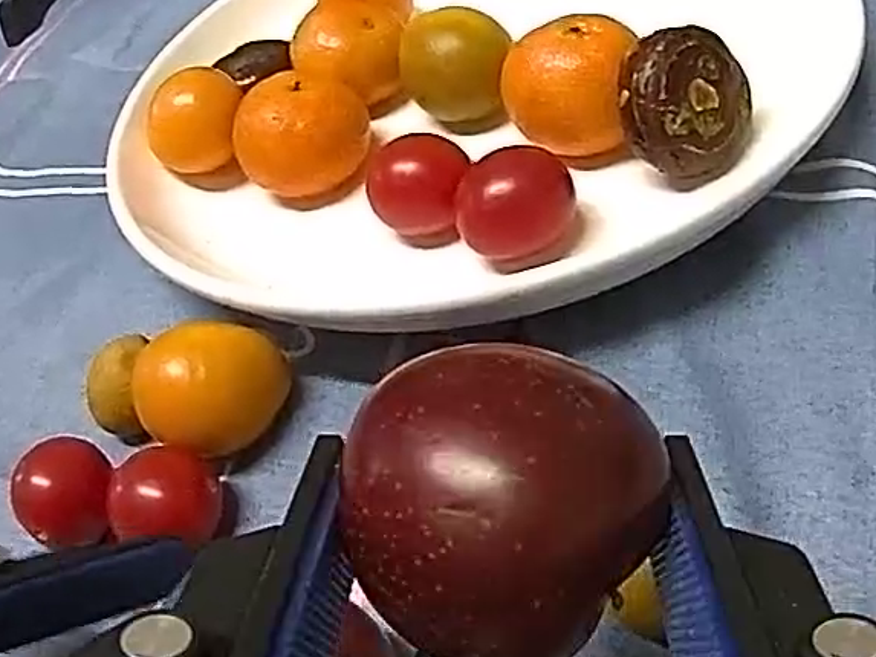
(1) Is the orange at column 300, row 126 too wide for the jaws at an opening of 0.08 meters? Yes or no?
Solution: no
(2) Consider the orange at column 300, row 126. Is the dark wrinkled fruit at column 682, row 90 to its right or its left in the image?
Solution: right
(3) Going by the photo, to move the dark wrinkled fruit at column 682, row 90 to where the yellow fruit at column 207, row 381 is, would you go right or left?
Solution: left
(4) If someone slid the orange at column 300, row 126 over to the yellow fruit at column 207, row 381, would it travel up or down in the frame?
Solution: down
(5) Is the yellow fruit at column 207, row 381 located up or down from the dark wrinkled fruit at column 682, row 90, as seen in the picture?
Solution: down
